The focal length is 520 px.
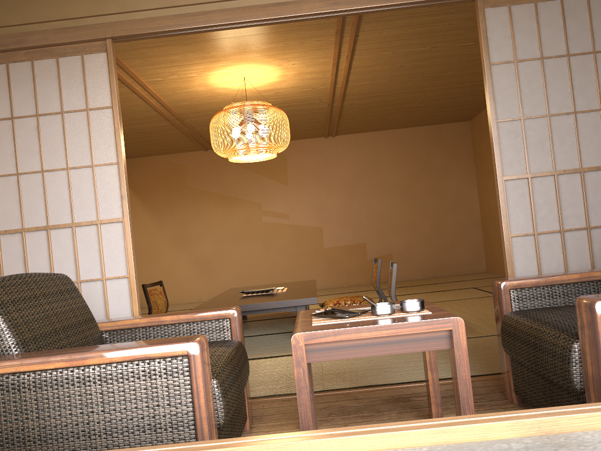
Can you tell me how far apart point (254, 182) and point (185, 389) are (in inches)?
286

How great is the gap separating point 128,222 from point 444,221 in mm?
6705

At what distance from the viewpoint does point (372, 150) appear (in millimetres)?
8586

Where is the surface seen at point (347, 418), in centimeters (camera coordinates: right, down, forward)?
(20, 79, 226)

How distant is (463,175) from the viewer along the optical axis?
854cm

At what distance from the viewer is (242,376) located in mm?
1952

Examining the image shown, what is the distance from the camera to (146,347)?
1503 mm

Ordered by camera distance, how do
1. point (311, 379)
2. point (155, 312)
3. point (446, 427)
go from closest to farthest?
point (446, 427)
point (311, 379)
point (155, 312)

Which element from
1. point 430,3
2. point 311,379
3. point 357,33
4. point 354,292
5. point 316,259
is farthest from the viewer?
point 316,259

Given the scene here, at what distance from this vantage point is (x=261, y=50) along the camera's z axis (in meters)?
4.55

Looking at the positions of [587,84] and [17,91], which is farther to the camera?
[17,91]

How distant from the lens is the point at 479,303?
17.0ft

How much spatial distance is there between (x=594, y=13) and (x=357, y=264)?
17.6ft

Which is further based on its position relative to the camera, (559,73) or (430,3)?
(559,73)

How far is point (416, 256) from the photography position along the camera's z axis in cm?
855

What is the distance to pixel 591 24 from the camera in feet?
8.69

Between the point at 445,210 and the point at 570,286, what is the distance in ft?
21.3

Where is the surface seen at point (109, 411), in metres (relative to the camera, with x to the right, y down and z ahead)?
(-0.55, 0.51, 1.50)

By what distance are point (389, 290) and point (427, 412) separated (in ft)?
7.70

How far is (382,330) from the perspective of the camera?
1611 millimetres

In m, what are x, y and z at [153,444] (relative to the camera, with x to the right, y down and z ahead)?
(-0.42, 0.60, 1.50)

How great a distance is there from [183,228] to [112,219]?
6.04m
